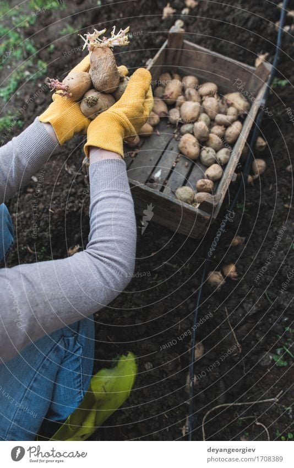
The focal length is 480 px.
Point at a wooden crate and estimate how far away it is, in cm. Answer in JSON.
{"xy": [163, 144], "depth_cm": 127.3}
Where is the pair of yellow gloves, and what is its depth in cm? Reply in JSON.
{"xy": [106, 120], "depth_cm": 97.9}
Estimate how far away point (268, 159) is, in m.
1.338
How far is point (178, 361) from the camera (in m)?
1.156
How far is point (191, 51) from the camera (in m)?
1.295
